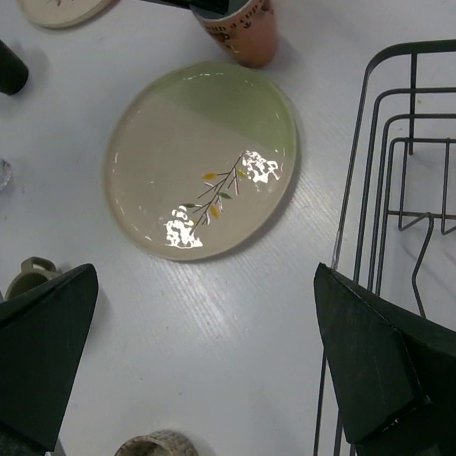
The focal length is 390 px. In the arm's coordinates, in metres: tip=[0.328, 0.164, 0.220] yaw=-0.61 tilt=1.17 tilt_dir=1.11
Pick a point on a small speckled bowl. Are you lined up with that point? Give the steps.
Small speckled bowl: at (164, 448)
Spot straight below the gripper: (295, 307)
Error right in the picture ≈ -0.120 m
Error up in the picture ≈ -0.120 m
Picture right, in the arm's axes = (cos(yaw), sin(yaw)) = (cos(-0.61), sin(-0.61)) = (0.820, -0.573)
Picture up, in the arm's axes = (-sin(yaw), cos(yaw)) = (0.573, 0.820)
Move = error right × picture right + error up × picture up = -0.120 × (0.820, -0.573) + (-0.120) × (0.573, 0.820) = (-0.167, -0.030) m
Target = tip + move = (0.328, 0.164) + (-0.167, -0.030) = (0.161, 0.134) m
Length of the move = √((-0.167)² + (-0.030)²) = 0.170 m
Lined up (within 0.02 m)? 0.170 ≥ 0.02, so no
